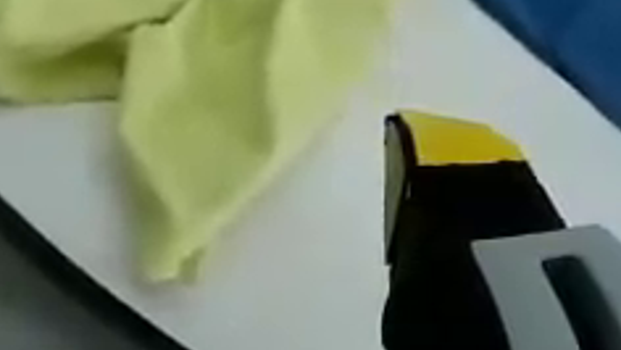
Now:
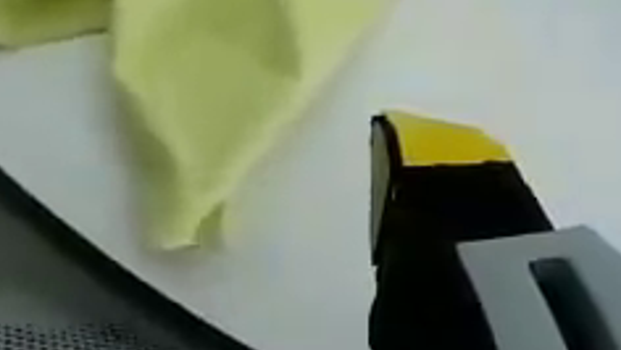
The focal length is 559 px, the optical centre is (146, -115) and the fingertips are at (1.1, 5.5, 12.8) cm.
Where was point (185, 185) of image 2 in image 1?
[172, 230]
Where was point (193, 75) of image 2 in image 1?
[185, 142]
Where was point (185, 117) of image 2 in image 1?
[176, 175]
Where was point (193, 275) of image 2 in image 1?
[173, 303]
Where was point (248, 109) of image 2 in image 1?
[228, 176]
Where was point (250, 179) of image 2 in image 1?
[223, 233]
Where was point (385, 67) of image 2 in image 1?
[342, 154]
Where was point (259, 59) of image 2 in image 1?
[240, 136]
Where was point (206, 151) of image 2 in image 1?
[191, 205]
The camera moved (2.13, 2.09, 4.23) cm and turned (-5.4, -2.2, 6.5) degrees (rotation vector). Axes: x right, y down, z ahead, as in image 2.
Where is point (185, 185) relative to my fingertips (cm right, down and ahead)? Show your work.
In image 1: (172, 230)
Lens distortion: too large to triangulate
Estimated depth ≈ 15.7 cm
Right of the camera ≈ 1.2 cm
Down from the camera ≈ 9.4 cm
Offset = (right, down, depth) − fingertips = (1.2, 9.4, 15.7) − (1.1, 5.5, 12.8) = (0.1, 3.9, 2.9) cm
Between the fingers? no
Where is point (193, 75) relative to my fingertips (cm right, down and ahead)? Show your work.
In image 1: (185, 142)
Lens distortion: too large to triangulate
Estimated depth ≈ 19.7 cm
Right of the camera ≈ 1.7 cm
Down from the camera ≈ 7.0 cm
Offset = (right, down, depth) − fingertips = (1.7, 7.0, 19.7) − (1.1, 5.5, 12.8) = (0.6, 1.5, 6.9) cm
Between the fingers? no
